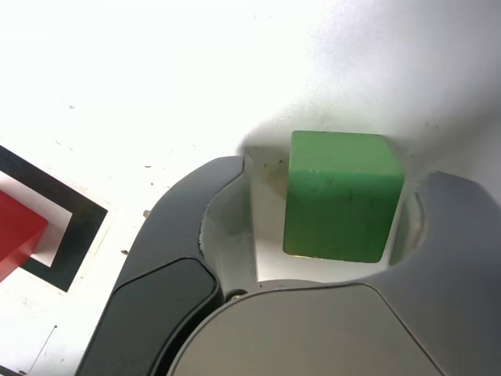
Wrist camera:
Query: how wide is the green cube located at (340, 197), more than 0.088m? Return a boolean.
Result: False
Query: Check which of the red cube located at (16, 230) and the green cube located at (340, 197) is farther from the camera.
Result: It's the red cube.
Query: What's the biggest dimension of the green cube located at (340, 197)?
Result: 5.4cm, roughly.
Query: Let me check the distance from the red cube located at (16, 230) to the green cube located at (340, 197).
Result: ~18.6cm
